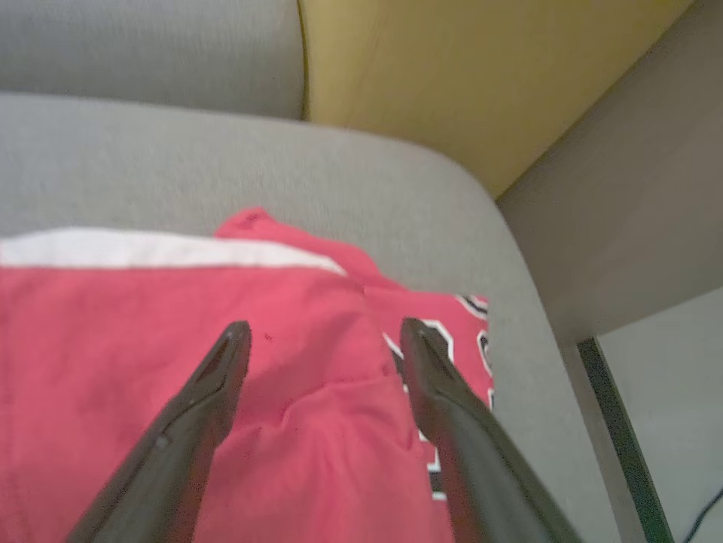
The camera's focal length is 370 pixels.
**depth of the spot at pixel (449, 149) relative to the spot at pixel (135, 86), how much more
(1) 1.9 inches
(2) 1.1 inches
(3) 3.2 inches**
(3)

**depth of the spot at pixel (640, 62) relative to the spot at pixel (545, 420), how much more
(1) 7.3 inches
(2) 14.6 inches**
(1)

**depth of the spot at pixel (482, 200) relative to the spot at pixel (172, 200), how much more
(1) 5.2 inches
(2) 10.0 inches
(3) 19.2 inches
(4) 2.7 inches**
(1)

